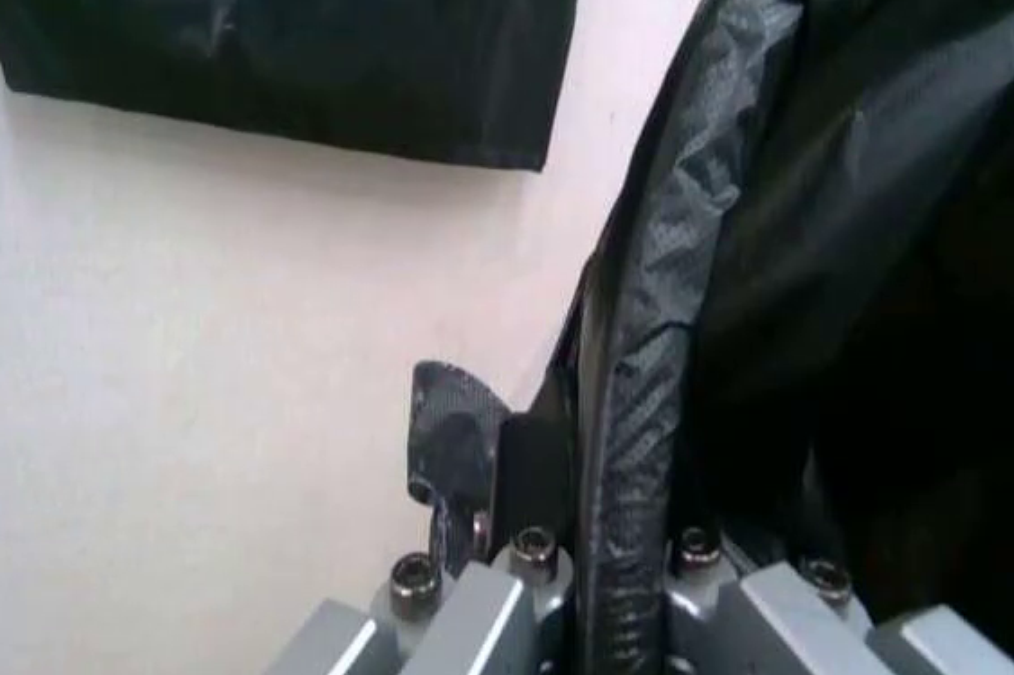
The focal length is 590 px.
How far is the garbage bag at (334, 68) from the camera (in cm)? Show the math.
Physical size ≈ 30.1 cm
Edges: (4, 68), (562, 68)
Apparent size = 562 − 4 = 558 px
Depth = focal length × physical size ÷ apparent size = 590 × 30.1 ÷ 558 = 31.8 cm
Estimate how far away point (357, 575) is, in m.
0.514
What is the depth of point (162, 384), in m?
0.346
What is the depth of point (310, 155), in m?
0.347
